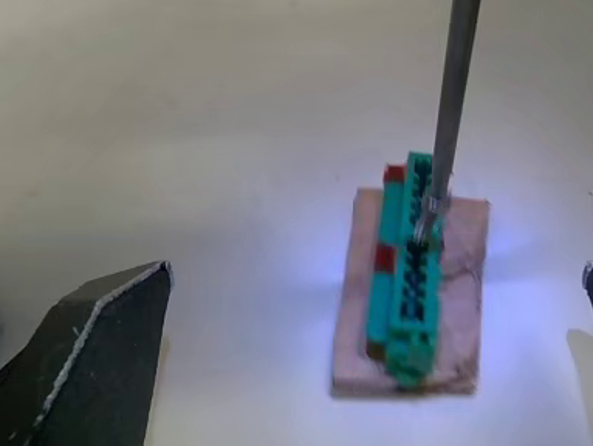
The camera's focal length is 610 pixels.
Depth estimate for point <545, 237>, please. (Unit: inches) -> Approx. 4.8 inches.
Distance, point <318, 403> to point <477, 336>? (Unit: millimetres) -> Approx. 32 millimetres.
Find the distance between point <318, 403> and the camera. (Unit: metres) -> Approx. 0.107 metres.
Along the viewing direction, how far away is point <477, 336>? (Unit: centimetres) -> Approx. 11.0 centimetres.
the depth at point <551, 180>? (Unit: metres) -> Approx. 0.132 metres.
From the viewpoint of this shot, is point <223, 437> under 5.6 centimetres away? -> No.
